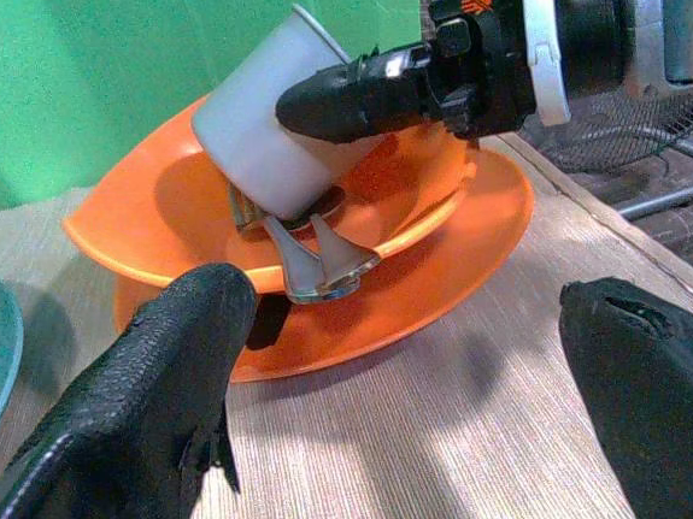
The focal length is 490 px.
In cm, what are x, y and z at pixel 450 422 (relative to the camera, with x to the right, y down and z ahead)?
(3.9, 6.1, 18.5)

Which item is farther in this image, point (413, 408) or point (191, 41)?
point (191, 41)

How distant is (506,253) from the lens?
0.727 ft

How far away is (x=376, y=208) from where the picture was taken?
11.09 inches

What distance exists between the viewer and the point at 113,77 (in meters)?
0.340

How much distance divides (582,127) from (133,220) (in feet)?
2.316

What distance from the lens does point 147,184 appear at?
0.262 m

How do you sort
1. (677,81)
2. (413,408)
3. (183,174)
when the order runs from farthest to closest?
(183,174)
(413,408)
(677,81)

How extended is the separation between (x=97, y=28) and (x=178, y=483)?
34.0cm

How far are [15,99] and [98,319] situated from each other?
0.583 feet

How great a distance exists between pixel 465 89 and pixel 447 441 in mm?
129

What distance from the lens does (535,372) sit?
196 millimetres

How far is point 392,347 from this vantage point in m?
0.211

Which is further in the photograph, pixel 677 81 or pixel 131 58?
pixel 131 58

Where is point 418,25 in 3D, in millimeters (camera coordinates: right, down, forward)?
(57, -185, 380)

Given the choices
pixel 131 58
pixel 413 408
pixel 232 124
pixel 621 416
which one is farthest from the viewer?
pixel 131 58

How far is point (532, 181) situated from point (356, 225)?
11.0 cm

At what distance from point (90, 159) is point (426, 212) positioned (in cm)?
27.1

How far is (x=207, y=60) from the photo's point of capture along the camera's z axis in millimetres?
350

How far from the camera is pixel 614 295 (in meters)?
0.084

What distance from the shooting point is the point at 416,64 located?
6.98 inches

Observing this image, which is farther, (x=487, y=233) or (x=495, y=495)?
(x=487, y=233)

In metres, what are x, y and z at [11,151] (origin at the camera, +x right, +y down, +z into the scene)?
(-0.233, -0.076, 0.347)
